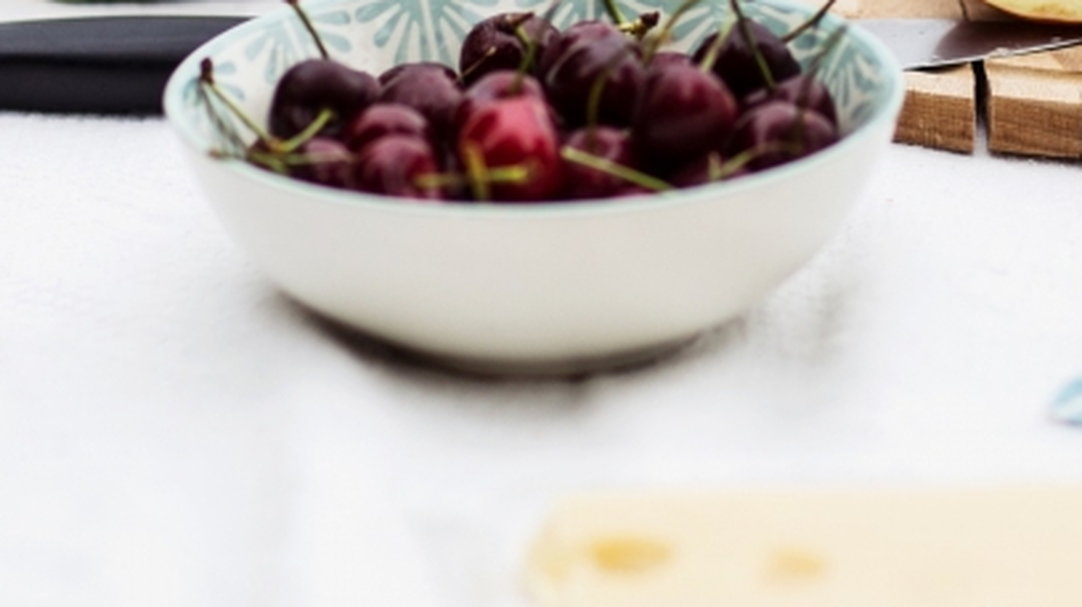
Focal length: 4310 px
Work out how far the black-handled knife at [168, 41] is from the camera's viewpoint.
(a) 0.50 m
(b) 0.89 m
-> b
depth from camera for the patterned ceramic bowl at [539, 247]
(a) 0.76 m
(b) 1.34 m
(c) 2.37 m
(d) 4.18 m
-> a
